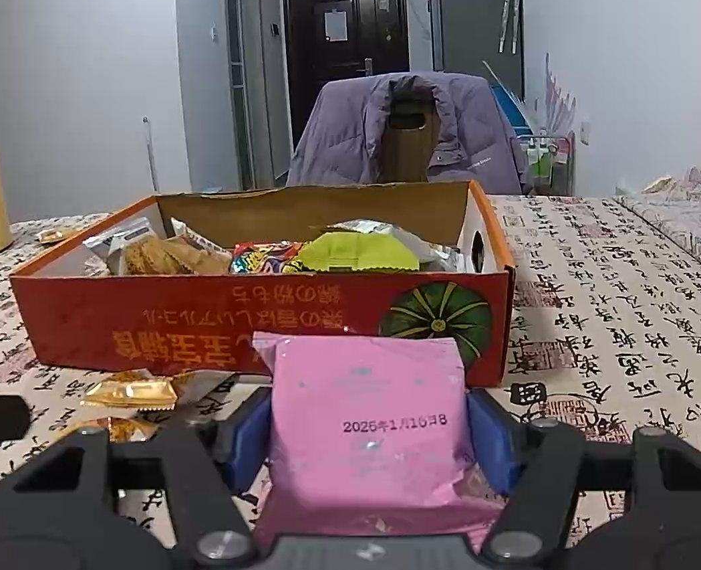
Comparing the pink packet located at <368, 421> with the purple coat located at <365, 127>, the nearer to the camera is the pink packet.
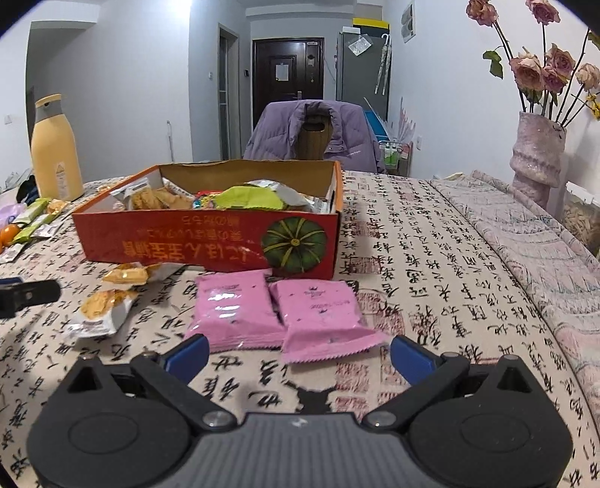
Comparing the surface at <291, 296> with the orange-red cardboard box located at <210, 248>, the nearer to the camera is the surface at <291, 296>.
